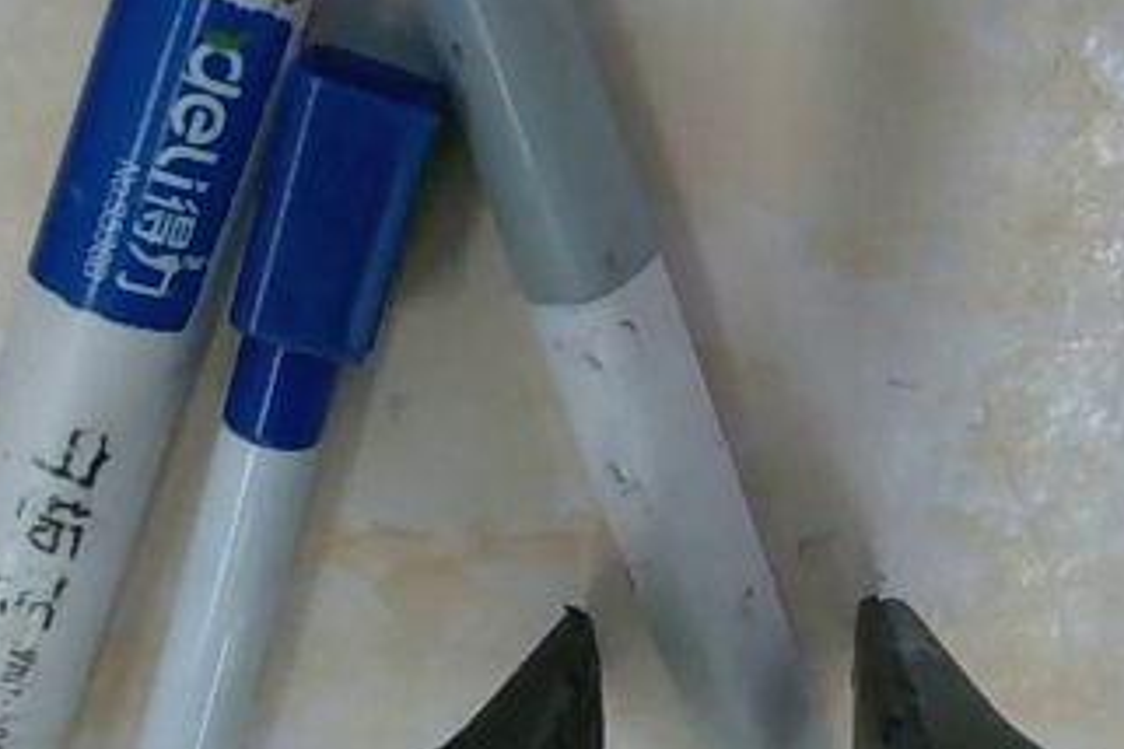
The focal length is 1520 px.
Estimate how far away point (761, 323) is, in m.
0.14
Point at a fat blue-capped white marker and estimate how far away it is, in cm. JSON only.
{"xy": [159, 127], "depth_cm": 11.6}
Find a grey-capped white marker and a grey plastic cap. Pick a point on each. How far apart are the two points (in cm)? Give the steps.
Grey-capped white marker: at (649, 442), depth ≈ 13.6 cm
Grey plastic cap: at (519, 92), depth ≈ 12.3 cm
Difference in the image plane ≈ 3.0 cm
Depth difference = 13.6 − 12.3 = 1.3 cm
Distance = √(difference in the image plane² + depth difference²) = √(3.0² + 1.3²) = 3.3 cm
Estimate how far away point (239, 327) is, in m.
0.13
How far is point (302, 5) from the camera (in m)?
0.12
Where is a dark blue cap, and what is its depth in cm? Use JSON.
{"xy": [281, 355], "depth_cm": 12.8}
